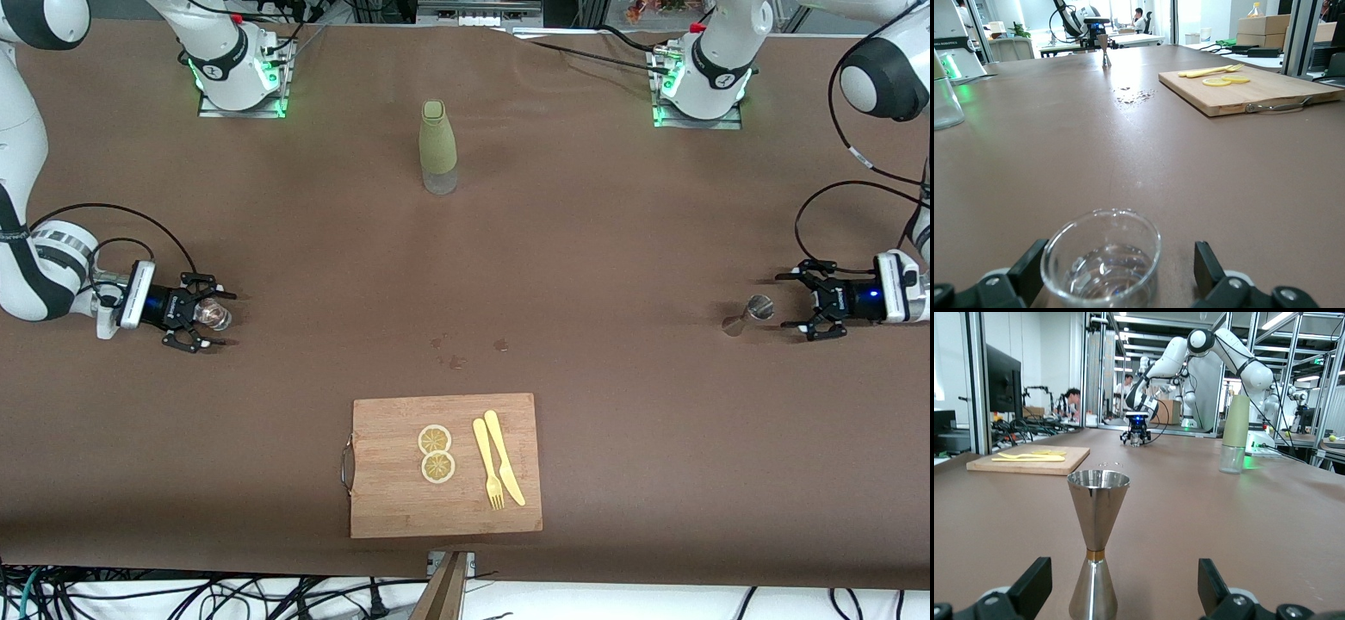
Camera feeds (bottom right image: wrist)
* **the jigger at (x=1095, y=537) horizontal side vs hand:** Left
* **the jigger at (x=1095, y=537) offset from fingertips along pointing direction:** 2.6cm
